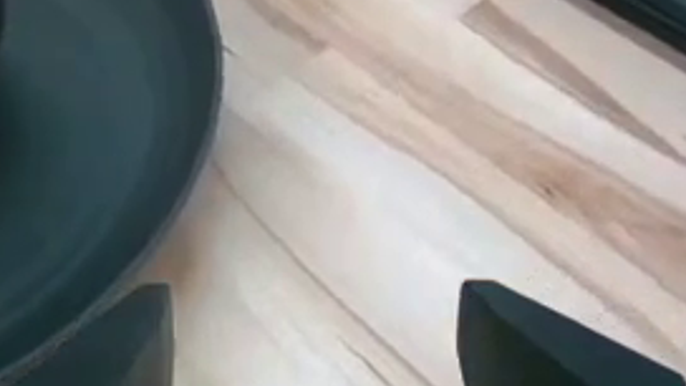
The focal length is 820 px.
The spot at pixel (288, 117) is at a depth of 30.0 cm.
The camera sees the spot at pixel (94, 349) at a depth of 8.1 cm.
In camera coordinates, the spot at pixel (152, 225) has a depth of 24.6 cm.
